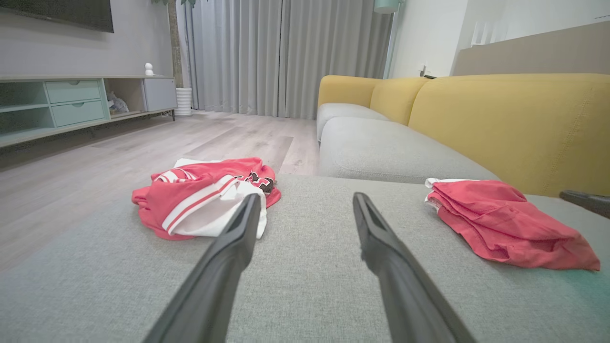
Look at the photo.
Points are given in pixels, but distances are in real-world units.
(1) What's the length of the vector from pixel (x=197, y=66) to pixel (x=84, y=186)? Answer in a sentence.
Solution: It comes to 300 cm.
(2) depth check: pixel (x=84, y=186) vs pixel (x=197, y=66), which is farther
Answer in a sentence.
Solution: The more distant is pixel (x=197, y=66).
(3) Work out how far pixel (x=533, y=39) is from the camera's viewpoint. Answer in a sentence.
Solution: I'd say 102 cm.
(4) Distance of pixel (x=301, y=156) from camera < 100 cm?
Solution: no
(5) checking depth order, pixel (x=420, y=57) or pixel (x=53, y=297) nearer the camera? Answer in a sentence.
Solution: Pixel (x=53, y=297) sits closer.
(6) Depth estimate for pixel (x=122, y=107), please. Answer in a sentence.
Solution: It's 214 cm away.
